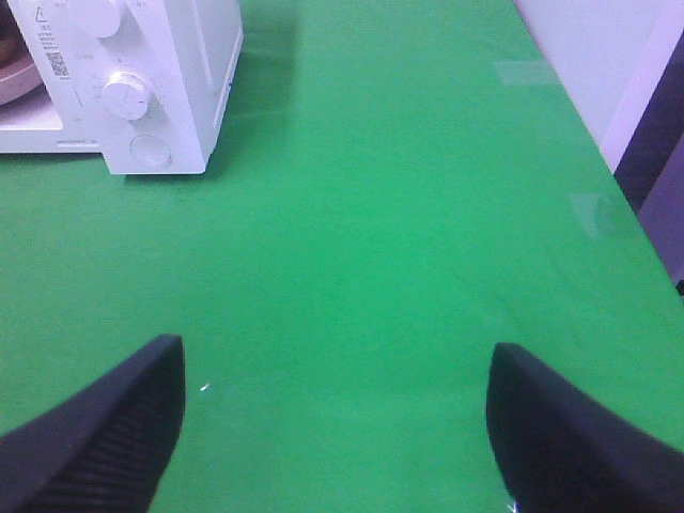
To reach the round button at pixel column 98, row 18, the hand has to go left.
Aligning the TCP with the white microwave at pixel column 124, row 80 requires a shift to the left.
The vertical component of the white microwave's offset from the gripper axis, in the wrist image, is 1.4 inches up.
Relative to the camera, the white microwave sits at a depth of 17.0 inches.
